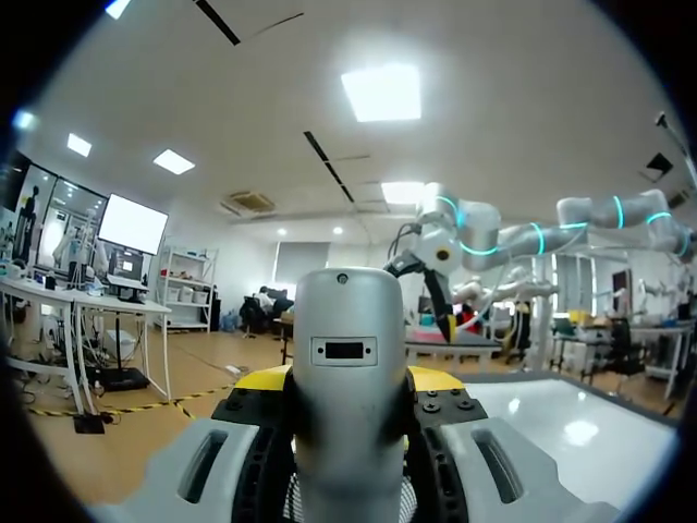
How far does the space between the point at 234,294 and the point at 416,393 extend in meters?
5.80

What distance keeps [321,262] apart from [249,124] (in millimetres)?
3945

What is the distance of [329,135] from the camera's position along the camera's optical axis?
7.028ft

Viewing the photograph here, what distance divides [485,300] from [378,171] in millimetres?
2089

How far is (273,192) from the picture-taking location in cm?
349.9

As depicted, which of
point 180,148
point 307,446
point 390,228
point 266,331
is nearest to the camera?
point 307,446

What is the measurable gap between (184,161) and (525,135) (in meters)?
4.28

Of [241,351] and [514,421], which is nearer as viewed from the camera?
[514,421]

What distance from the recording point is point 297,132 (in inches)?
82.24

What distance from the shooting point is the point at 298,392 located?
84 mm

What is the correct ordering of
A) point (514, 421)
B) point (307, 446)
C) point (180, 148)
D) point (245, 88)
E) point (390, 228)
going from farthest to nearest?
point (390, 228) → point (180, 148) → point (245, 88) → point (514, 421) → point (307, 446)

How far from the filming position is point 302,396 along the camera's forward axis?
8.3 centimetres

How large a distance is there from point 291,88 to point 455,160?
1.94 metres

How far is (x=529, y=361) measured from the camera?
5.278ft

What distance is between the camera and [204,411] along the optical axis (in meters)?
1.23

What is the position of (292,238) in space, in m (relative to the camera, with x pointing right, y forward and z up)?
(-1.558, 5.659, 0.805)

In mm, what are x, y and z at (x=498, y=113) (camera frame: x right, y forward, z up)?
(1316, 1434, 1426)

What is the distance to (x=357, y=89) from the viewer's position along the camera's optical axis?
56.34 inches

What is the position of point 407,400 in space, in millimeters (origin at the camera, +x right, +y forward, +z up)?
(22, 83, -54)

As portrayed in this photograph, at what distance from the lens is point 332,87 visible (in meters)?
1.49

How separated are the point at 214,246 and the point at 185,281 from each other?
1231 mm

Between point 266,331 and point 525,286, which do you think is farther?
point 266,331

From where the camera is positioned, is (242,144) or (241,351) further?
(241,351)
